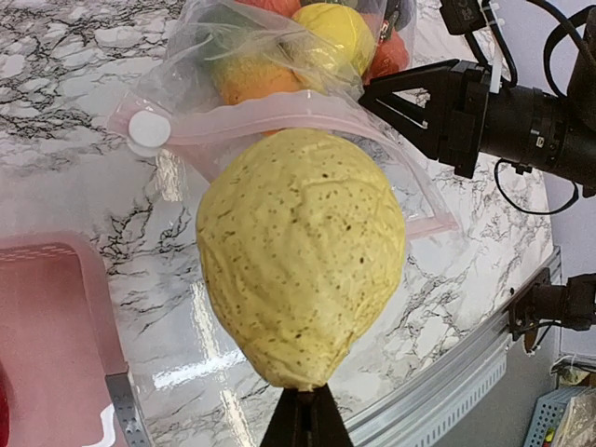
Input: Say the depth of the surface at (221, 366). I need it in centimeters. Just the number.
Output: 21.2
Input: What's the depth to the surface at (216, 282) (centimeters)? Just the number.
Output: 8.3
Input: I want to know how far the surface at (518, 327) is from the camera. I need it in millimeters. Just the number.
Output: 411
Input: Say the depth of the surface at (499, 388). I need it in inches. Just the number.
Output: 15.7
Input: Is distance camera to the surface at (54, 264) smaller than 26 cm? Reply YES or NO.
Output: YES
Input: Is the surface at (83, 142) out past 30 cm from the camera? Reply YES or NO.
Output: NO
